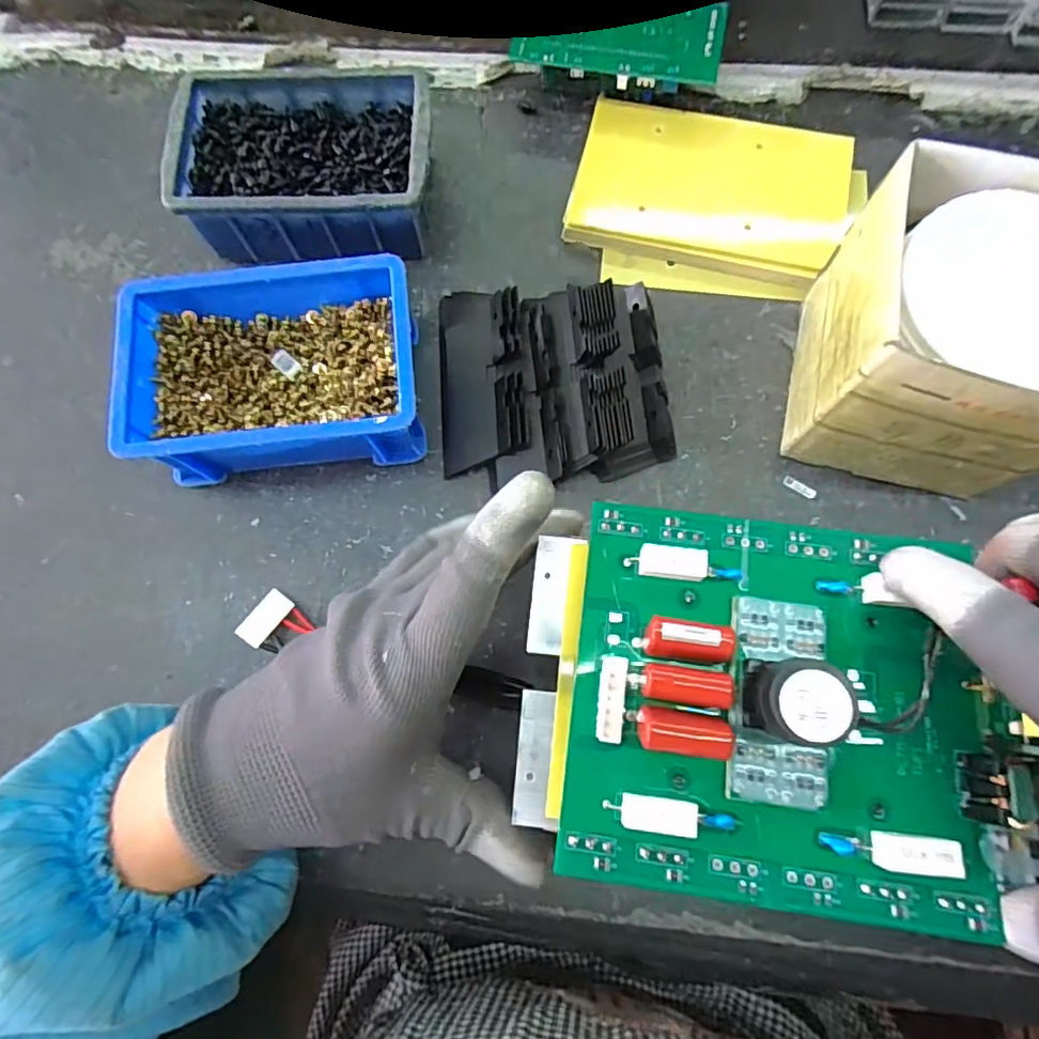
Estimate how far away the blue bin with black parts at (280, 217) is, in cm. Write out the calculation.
Endpoints: (160, 167), (430, 167)
Real span ~ 16.0 cm
Span in the image = 430 - 160 = 270 px
Focal length ~ 600 px
Distance = focal length * real span / span in the image = 600 * 16.0 / 270 = 35.6 cm
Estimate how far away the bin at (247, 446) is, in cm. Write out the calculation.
Endpoints: (110, 370), (414, 370)
Real span ~ 16.6 cm
Span in the image = 414 - 110 = 304 px
Distance = focal length * real span / span in the image = 600 * 16.6 / 304 = 32.8 cm
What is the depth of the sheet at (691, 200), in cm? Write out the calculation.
Endpoints: (582, 152), (851, 223)
Real span ~ 17.4 cm
Span in the image = sqrt((851 - 582)**2 + (223 - 152)**2) = 278 px
Distance = focal length * real span / span in the image = 600 * 17.4 / 278 = 37.6 cm
